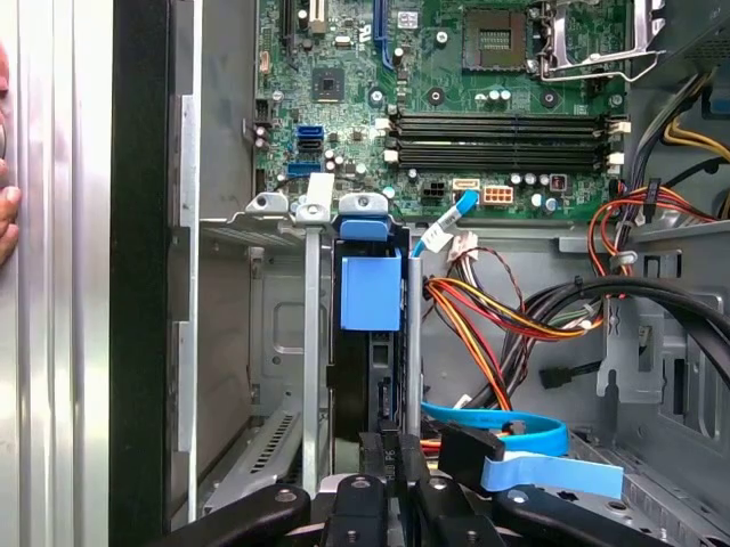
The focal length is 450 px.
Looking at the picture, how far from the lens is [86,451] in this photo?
1.075 ft

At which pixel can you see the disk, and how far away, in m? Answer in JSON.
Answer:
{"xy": [367, 375], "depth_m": 0.167}

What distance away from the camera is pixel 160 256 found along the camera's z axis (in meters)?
0.15

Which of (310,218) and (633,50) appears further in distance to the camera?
(633,50)

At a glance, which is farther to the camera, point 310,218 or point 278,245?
point 278,245

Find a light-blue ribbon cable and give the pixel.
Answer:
(512, 439)

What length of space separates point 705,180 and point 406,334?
27.2cm

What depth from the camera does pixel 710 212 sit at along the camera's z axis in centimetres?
30.7

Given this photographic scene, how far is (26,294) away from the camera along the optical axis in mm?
325

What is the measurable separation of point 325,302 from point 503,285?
180 mm

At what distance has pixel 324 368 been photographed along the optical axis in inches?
6.61

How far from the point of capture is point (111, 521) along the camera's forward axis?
147 millimetres

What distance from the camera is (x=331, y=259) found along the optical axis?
0.552ft

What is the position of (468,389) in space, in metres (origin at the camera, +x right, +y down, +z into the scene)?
(0.072, 0.077, 0.315)

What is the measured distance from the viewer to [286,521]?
9.5cm

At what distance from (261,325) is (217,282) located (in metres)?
0.08

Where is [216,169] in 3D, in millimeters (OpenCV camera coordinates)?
(-79, -59, 240)

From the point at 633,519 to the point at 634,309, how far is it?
0.11 meters

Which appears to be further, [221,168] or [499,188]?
[499,188]
